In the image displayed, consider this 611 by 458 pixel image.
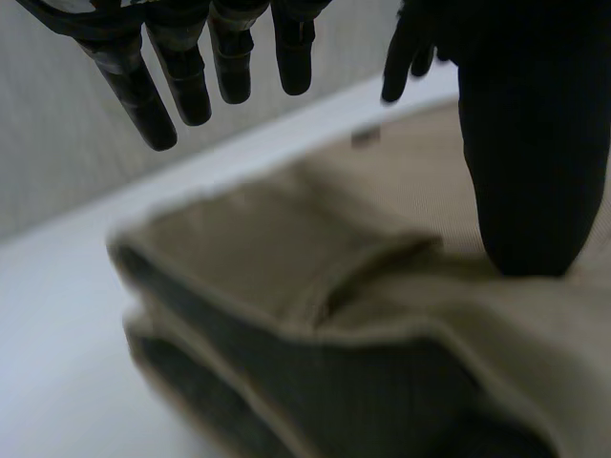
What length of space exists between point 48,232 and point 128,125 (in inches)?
7.68

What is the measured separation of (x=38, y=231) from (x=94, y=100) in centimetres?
20.5

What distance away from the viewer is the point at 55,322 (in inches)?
14.75

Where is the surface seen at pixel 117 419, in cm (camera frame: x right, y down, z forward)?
(-14.6, 14.5, 28.7)

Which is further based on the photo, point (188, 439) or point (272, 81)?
point (272, 81)

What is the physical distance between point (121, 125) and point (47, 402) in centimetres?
41.1

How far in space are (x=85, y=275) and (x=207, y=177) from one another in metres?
0.225

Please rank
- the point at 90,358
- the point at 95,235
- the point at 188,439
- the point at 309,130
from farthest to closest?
1. the point at 309,130
2. the point at 95,235
3. the point at 90,358
4. the point at 188,439

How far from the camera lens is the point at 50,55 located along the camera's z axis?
503 mm

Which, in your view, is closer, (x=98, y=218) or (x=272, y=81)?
(x=98, y=218)

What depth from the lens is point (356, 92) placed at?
78.1cm

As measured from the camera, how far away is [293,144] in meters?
0.632

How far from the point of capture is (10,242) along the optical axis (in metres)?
0.518

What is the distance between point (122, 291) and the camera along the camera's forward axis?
0.401 metres

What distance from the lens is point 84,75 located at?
53.0 cm

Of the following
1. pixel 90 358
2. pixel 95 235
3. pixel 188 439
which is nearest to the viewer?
pixel 188 439

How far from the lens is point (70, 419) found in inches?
11.49

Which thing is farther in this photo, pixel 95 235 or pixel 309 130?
pixel 309 130

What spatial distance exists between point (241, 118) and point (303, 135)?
4.76 inches

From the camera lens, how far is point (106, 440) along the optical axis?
10.84 inches

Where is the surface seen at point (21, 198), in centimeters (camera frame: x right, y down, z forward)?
(-40.1, -4.7, 52.3)

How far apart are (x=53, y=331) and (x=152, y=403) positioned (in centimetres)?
14.9

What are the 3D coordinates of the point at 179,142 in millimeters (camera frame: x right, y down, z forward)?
(-213, -151, 628)
